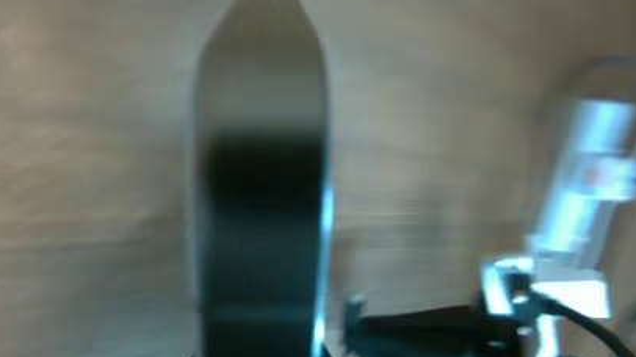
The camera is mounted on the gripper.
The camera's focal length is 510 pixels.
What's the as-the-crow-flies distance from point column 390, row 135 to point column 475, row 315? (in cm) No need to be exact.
Around 13cm.
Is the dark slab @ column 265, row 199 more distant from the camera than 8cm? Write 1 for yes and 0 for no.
0
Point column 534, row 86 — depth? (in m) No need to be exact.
About 0.49m.
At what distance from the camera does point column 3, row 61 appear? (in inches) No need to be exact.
I'd estimate 7in.
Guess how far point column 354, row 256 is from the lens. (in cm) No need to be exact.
Maybe 37cm.
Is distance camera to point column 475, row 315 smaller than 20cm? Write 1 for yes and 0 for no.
0
